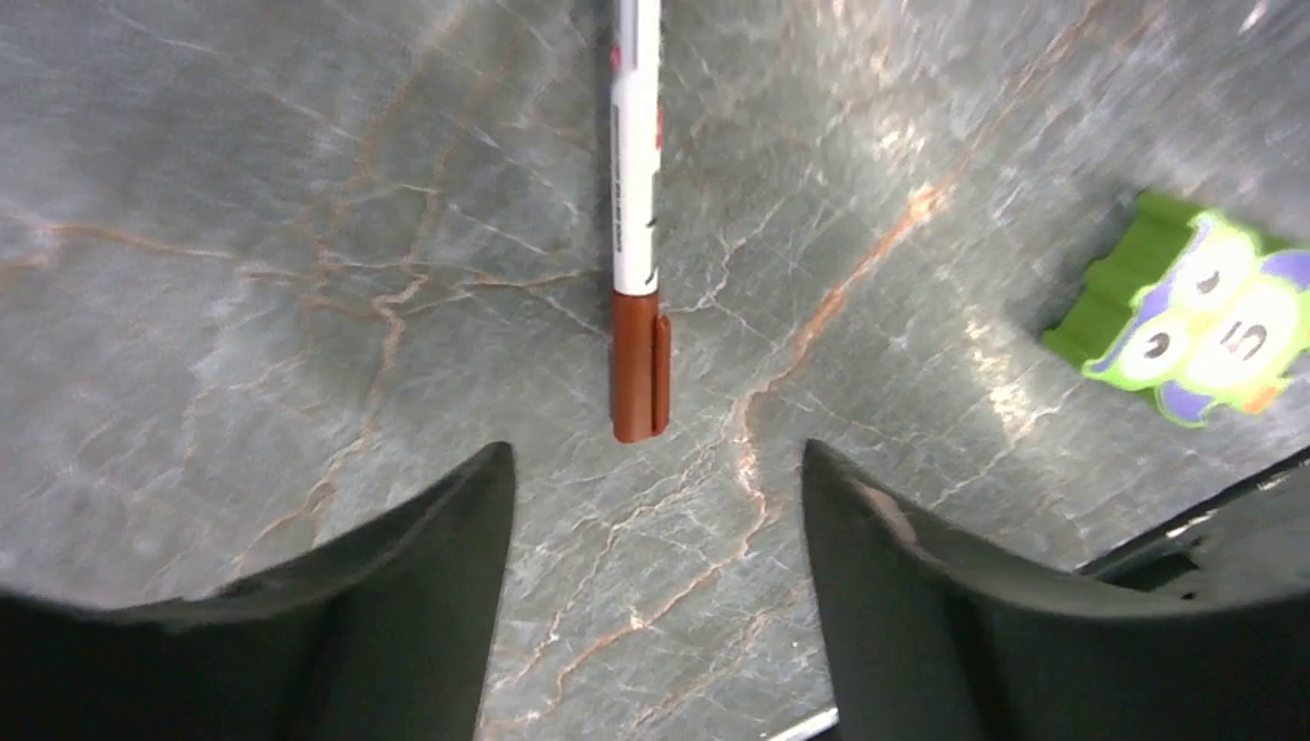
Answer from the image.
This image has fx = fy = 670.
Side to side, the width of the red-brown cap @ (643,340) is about 1.4 cm.
